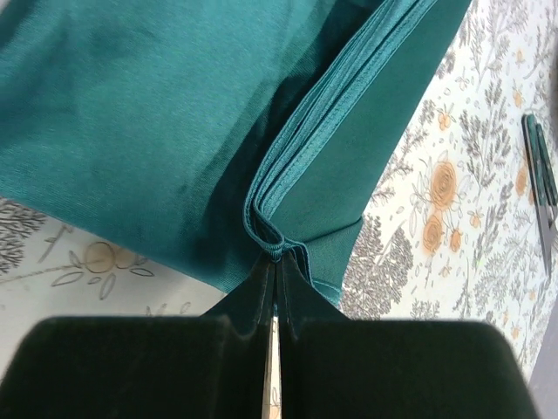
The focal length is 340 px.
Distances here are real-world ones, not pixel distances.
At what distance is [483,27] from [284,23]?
8.87 inches

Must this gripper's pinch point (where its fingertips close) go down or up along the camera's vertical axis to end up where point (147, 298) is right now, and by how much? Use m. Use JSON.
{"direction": "down", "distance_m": 0.018}

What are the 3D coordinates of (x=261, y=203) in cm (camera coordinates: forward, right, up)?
(15.1, -0.8, 0.4)

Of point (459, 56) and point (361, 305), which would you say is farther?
point (459, 56)

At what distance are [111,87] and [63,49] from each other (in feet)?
0.059

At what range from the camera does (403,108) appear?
19.8cm

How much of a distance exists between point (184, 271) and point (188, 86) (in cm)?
7.9

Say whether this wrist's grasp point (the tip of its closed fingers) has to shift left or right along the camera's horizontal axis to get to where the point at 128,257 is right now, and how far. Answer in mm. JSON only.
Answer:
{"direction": "left", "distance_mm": 62}

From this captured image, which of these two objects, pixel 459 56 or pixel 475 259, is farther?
pixel 475 259

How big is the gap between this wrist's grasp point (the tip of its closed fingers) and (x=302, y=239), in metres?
0.022

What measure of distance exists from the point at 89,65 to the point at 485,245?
0.357 m

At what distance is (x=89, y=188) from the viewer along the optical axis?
12.4 centimetres

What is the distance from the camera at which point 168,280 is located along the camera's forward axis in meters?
0.155

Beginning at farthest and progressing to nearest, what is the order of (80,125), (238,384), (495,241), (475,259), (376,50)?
(495,241) → (475,259) → (376,50) → (80,125) → (238,384)

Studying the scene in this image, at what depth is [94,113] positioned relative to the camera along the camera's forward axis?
0.399 feet

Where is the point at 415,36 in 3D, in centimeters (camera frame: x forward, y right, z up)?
(19.0, 7.6, 9.9)

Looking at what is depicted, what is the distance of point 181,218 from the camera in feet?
0.472

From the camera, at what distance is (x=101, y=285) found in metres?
0.138

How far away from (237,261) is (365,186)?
0.084 meters

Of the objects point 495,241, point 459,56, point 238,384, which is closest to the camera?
point 238,384

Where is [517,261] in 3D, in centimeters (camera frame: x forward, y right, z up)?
(38.9, 27.4, -5.5)

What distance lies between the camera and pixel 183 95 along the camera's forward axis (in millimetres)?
138

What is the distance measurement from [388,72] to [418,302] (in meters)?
0.184

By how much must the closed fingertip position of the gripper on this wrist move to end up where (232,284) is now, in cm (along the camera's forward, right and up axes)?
(1.1, -2.1, -1.4)

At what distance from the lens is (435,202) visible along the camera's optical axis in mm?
275

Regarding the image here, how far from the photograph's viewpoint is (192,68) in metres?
0.139

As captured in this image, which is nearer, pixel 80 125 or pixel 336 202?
pixel 80 125
